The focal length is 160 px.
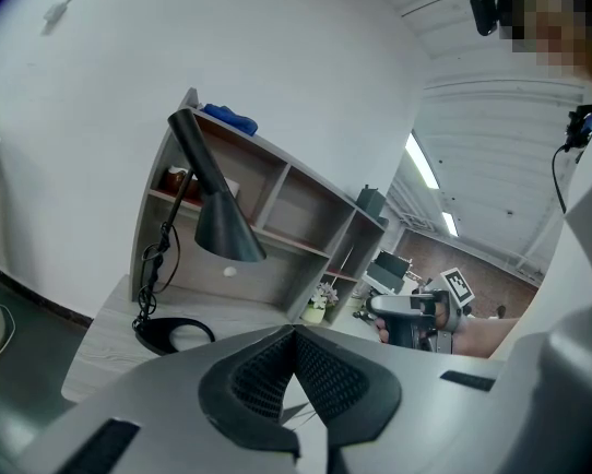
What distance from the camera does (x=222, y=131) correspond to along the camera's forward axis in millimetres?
387

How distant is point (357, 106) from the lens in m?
0.650

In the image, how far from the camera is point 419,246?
455.3 cm

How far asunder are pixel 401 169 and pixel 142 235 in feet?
12.210

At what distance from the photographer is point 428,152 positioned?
2035 millimetres

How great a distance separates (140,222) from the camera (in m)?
0.327

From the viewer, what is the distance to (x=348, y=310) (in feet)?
9.507

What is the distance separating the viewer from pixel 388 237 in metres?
4.347

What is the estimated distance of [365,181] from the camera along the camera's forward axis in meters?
0.797

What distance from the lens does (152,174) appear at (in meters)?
0.309

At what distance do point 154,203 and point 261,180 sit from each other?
36.5 cm

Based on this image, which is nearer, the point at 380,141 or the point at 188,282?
the point at 188,282

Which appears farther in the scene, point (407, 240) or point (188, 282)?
point (407, 240)

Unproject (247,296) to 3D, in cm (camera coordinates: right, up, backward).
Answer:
(-21.3, -26.1, -67.9)

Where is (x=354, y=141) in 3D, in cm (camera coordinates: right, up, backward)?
(27.5, 45.0, -69.7)

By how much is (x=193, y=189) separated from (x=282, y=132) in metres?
0.371

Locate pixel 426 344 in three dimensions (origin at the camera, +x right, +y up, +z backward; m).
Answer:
(0.213, -0.172, -0.197)

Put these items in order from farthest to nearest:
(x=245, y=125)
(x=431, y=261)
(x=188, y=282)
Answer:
1. (x=431, y=261)
2. (x=188, y=282)
3. (x=245, y=125)

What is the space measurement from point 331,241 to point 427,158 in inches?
83.19

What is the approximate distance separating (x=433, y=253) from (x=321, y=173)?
540.6 cm

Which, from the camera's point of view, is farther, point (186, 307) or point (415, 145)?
point (415, 145)

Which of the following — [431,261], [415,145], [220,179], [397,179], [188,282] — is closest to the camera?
[220,179]

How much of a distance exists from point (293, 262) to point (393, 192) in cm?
378.4
